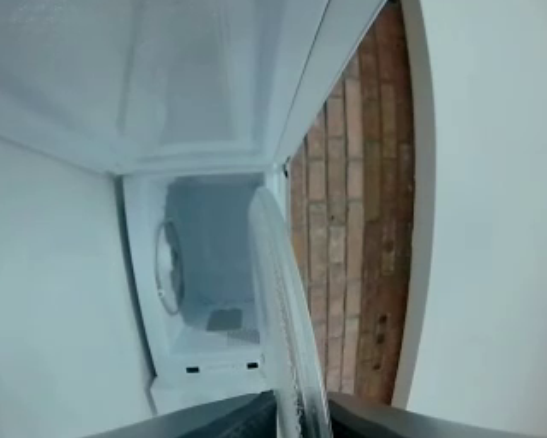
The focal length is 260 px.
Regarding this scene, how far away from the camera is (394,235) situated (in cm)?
77.6

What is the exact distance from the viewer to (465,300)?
658mm

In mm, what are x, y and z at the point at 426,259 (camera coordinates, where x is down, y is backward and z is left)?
(103, -657, -431)

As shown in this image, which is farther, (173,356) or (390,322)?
(390,322)

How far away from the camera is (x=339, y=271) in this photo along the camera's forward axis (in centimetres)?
75.6

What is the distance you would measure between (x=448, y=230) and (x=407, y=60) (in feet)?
1.903

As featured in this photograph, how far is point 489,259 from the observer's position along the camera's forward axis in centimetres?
65.7

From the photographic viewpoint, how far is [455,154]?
0.641 metres

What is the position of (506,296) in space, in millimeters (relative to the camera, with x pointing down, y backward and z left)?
(236, -669, -798)

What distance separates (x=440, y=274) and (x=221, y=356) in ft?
2.067

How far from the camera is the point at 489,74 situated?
25.11 inches

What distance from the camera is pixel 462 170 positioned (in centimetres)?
64.2

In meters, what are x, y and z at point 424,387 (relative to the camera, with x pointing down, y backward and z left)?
(0.546, -0.667, -0.508)

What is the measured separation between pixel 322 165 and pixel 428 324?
568mm

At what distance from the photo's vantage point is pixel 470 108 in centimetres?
63.9

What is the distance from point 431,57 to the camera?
0.632 m

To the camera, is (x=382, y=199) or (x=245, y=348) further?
(x=382, y=199)

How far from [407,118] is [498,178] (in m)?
0.340

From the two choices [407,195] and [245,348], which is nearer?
[245,348]

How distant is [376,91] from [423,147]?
0.229 metres

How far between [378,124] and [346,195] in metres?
0.253
